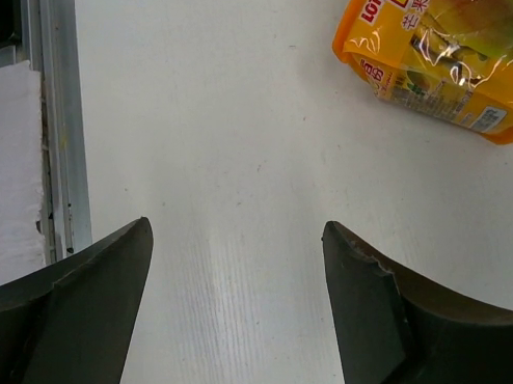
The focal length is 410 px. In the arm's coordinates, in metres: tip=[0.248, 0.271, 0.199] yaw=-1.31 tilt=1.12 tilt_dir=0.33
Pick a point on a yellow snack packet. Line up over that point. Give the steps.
Yellow snack packet: pixel (459, 42)
Where the gripper would land: (278, 258)
Gap right in the image ≈ 0.124 m
Gap up in the image ≈ 0.130 m
Image right, in the arm's axes = (cos(yaw), sin(yaw)) = (cos(-1.31), sin(-1.31)) = (0.258, -0.966)
Image up, in the arm's axes = (-sin(yaw), cos(yaw)) = (0.966, 0.258)
Move = gap right × image right + gap up × image up = 0.124 × (0.258, -0.966) + 0.130 × (0.966, 0.258) = (0.158, -0.086) m
New position = tip + move = (0.248, 0.271) + (0.158, -0.086) = (0.406, 0.185) m
Length of the move = √(0.158² + (-0.086)²) = 0.180 m
Lined up before moving (within 0.02 m)? 0.180 ≥ 0.02, so no
